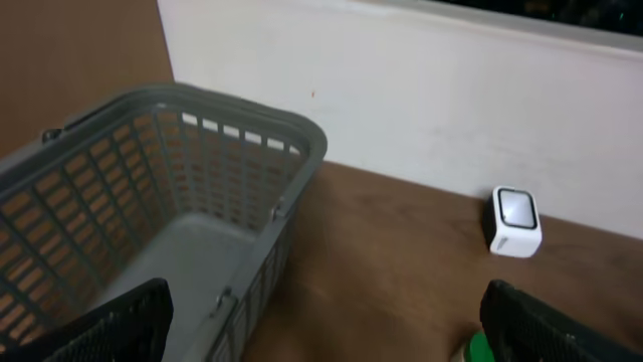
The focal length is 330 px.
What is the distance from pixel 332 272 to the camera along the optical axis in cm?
58.2

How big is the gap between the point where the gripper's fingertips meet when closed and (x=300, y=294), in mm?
478

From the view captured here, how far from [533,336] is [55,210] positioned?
1.550 ft

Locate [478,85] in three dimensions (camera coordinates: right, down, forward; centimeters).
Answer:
(28.8, -17.8, 60.4)

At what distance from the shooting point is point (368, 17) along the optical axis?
58.2 cm

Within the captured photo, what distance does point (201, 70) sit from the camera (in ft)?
2.43

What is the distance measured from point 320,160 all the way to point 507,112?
1.468 ft

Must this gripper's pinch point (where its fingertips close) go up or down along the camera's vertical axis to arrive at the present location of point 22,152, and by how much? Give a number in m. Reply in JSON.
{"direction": "up", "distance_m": 0.064}

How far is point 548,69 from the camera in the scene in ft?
1.83

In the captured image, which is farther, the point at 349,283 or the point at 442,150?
the point at 442,150

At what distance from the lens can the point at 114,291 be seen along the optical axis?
19.31 inches

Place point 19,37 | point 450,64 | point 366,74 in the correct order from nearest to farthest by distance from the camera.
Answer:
point 19,37, point 450,64, point 366,74

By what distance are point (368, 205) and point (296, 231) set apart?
170 millimetres

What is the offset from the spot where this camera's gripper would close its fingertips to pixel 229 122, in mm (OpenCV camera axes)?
(-131, -116, 360)

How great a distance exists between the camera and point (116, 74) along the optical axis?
23.99 inches

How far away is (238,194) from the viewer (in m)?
0.53

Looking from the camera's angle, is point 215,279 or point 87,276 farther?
point 215,279

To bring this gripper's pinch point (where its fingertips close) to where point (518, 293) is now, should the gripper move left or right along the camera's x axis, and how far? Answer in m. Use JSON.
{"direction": "right", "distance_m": 0.050}

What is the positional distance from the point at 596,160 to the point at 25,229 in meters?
0.90

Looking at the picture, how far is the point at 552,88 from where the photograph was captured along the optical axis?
1.883 feet

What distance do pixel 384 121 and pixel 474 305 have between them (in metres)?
0.39

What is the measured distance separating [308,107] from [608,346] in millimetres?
701

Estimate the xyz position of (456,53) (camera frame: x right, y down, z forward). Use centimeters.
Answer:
(23.8, -22.8, 58.0)

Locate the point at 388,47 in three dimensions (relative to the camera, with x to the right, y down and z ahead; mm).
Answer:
(120, -248, 605)

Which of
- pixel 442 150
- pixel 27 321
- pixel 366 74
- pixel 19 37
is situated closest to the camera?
pixel 27 321

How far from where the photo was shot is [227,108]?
44.7cm
